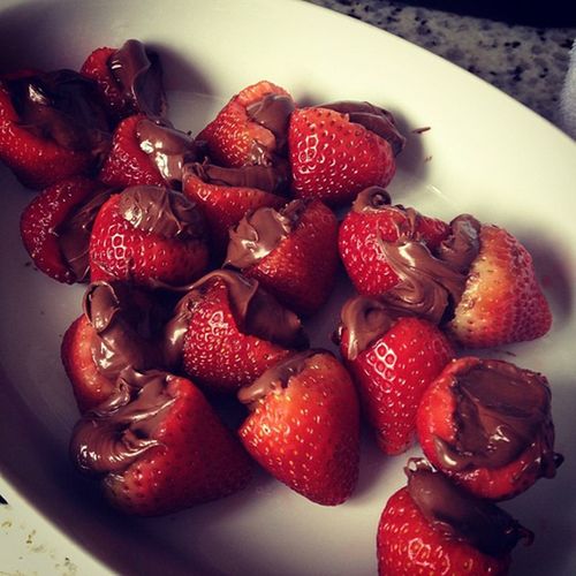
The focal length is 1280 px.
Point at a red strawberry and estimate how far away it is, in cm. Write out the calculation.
Pixel: (158, 447)
Edge pixels: (77, 426), (250, 470)
Span in pixels = √((250 - 77)² + (470 - 426)²) = 179 px
Actual span ≈ 4.6 cm
Depth = focal length · actual span / span in pixels = 1280 · 4.6 / 179 = 32.9 cm
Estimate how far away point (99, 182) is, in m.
0.385
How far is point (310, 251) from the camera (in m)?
0.362
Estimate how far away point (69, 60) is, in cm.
41.2
